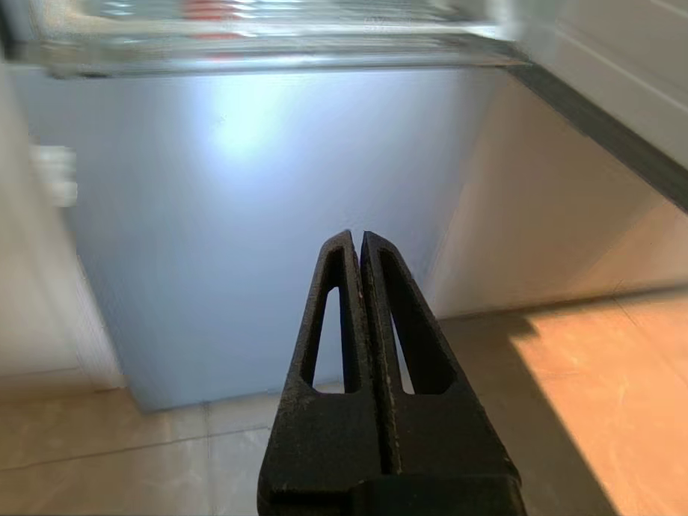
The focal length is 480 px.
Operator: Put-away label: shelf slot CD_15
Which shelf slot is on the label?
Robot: The label gives shelf slot CD_15.
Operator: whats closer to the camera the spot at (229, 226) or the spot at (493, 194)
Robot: spot at (229, 226)
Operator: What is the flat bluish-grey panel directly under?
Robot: A clear, shiny shelf or tray
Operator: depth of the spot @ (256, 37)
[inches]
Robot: 22.6
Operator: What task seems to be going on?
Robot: The gripper is held closed and empty in front of a bluish-grey panel, so no clear task is visible yet.
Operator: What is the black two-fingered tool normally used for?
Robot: Gripping and picking up objects
